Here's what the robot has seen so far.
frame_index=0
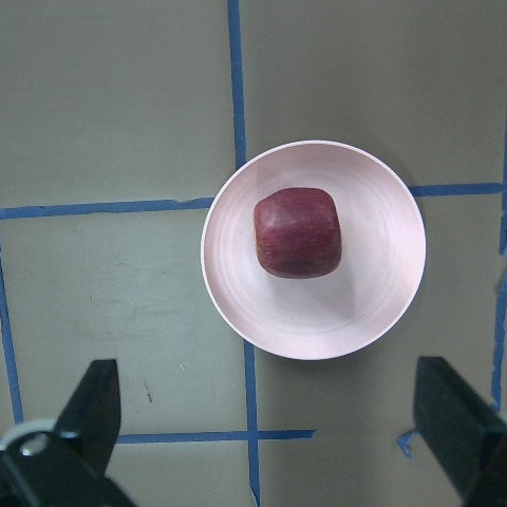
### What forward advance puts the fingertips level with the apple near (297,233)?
22.3 cm

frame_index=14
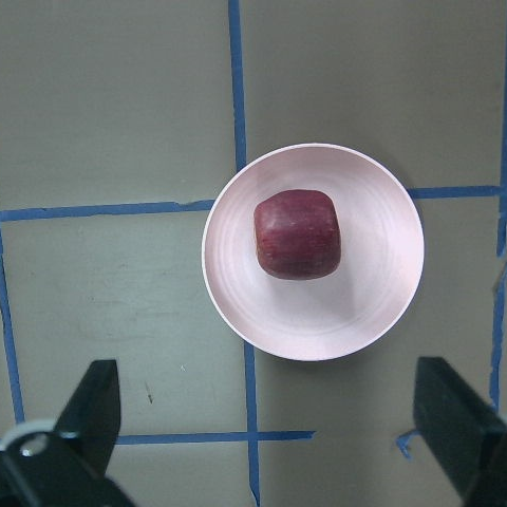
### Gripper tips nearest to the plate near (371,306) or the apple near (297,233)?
the apple

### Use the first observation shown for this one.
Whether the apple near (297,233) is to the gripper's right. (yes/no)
yes

